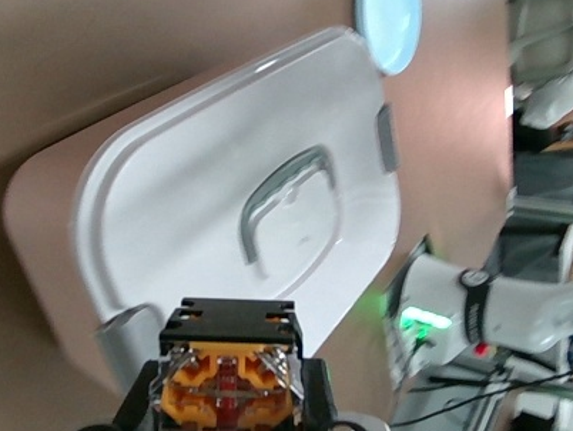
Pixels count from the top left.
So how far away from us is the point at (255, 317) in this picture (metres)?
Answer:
0.140 m
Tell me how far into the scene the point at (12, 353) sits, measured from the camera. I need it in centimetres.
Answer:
41.7 cm
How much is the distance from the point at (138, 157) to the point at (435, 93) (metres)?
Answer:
0.850 m
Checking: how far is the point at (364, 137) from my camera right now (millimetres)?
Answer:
495 mm
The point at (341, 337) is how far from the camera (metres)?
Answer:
0.852 m
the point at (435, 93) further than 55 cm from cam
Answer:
yes
